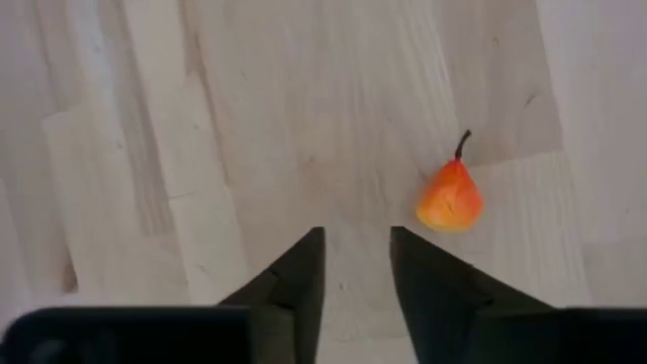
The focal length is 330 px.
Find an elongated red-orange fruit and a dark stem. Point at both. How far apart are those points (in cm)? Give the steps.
Elongated red-orange fruit: at (450, 203), depth ≈ 15.7 cm
Dark stem: at (468, 132), depth ≈ 17.4 cm
Gap across the image ≈ 4.0 cm
Depth gap = 17.4 - 15.7 = 1.7 cm
Total distance = sqrt(gap across the image^2 + depth gap^2) = sqrt(4.0^2 + 1.7^2) = 4.3 cm
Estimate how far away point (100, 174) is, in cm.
23.1
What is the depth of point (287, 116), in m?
0.198
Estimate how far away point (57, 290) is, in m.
0.247
